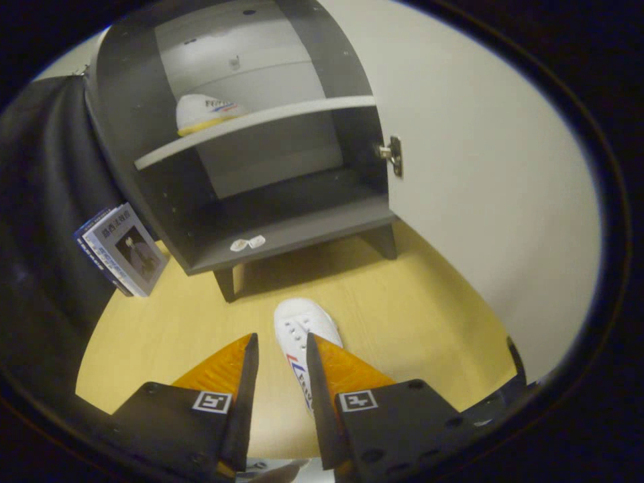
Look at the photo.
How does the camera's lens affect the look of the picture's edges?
The edges are dark and the view is curved, like a fisheye lens.
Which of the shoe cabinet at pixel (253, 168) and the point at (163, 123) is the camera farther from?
the shoe cabinet at pixel (253, 168)
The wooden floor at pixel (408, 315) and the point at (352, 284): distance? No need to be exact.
around 0.12 meters
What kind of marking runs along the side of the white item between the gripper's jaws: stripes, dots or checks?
Stripes
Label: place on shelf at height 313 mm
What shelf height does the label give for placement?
313 mm
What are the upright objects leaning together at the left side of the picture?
Books
